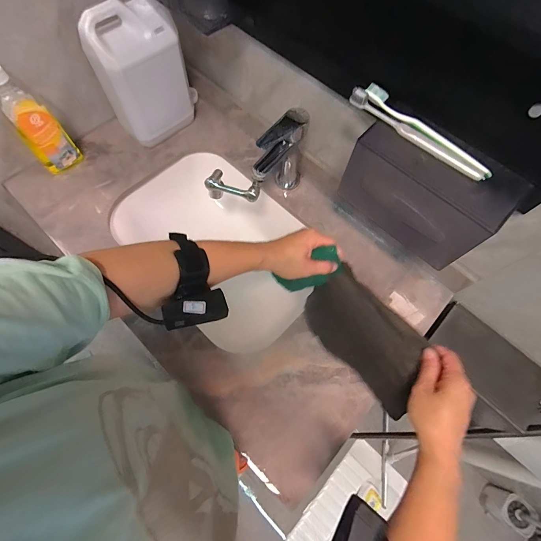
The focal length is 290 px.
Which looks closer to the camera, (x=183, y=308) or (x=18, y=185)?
(x=183, y=308)

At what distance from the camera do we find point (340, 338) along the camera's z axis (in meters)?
0.471

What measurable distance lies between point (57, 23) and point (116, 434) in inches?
26.08

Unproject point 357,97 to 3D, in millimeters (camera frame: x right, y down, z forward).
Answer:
(109, -218, 372)

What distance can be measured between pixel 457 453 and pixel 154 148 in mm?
730

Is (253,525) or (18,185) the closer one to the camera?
(18,185)

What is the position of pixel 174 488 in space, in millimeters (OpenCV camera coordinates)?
(-77, 175, 237)

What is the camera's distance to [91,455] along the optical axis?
0.647ft

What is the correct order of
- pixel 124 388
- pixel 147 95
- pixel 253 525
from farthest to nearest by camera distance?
pixel 253 525
pixel 147 95
pixel 124 388

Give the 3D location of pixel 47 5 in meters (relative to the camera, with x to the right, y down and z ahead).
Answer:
(-0.368, -0.437, 0.486)

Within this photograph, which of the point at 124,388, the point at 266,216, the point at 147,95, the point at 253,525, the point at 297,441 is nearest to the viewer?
the point at 124,388

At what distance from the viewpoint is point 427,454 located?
300mm

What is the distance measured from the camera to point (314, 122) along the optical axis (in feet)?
1.761

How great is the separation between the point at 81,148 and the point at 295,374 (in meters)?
0.653

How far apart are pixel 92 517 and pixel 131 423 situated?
3.20 inches

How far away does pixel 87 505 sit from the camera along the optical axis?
0.578ft

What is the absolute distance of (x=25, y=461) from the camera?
0.169 m

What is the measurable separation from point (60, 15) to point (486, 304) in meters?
0.903

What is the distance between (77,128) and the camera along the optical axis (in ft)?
2.070

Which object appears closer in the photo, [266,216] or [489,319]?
[489,319]

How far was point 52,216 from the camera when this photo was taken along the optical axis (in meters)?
0.581

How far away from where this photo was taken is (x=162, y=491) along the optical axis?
0.725 ft

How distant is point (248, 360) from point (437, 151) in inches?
15.90
